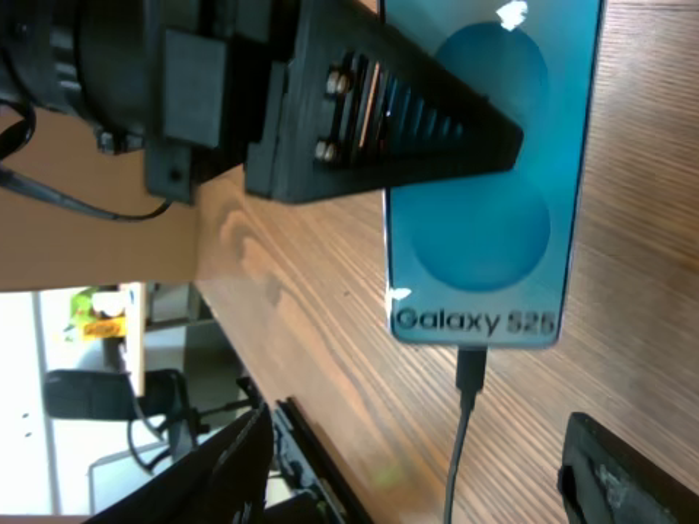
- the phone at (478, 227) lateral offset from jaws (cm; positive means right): 2.1
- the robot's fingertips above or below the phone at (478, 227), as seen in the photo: below
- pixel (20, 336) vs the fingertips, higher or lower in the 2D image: higher
